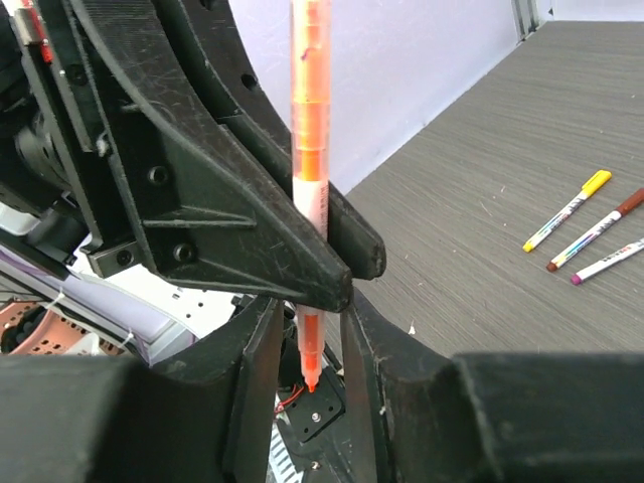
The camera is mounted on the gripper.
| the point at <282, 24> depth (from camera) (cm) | 63 |
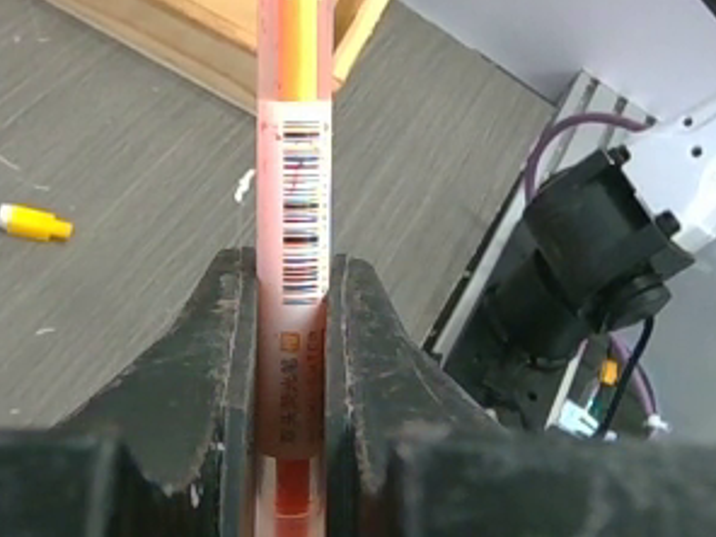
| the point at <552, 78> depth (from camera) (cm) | 87 |
